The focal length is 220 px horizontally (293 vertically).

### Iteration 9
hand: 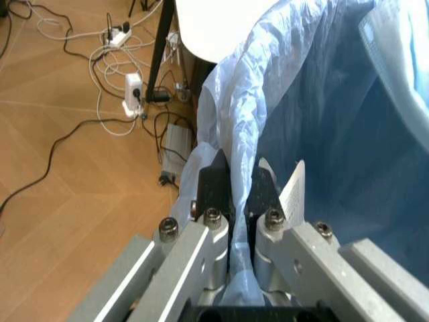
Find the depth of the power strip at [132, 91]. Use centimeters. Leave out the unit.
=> 108.4

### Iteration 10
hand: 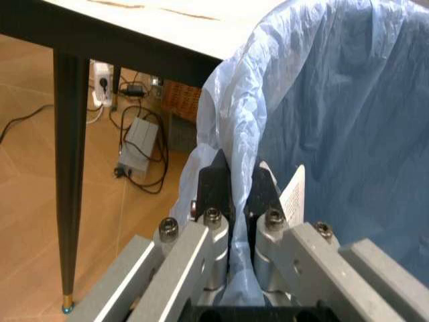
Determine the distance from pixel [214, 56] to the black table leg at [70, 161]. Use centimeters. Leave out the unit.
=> 30.5
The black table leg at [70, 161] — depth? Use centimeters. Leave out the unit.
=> 38.6
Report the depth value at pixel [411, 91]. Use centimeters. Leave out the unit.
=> 17.7
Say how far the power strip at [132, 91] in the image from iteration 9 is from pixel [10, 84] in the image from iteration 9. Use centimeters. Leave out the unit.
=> 56.2
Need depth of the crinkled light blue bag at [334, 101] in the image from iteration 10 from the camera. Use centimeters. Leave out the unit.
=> 19.5
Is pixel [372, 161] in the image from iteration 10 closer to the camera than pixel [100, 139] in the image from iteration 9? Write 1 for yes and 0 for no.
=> 1
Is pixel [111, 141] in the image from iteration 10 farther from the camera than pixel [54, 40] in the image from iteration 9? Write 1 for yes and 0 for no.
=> 0
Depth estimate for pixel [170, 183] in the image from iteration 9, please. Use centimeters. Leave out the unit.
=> 102.6
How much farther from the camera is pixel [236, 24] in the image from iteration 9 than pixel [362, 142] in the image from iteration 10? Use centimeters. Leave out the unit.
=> 4.3
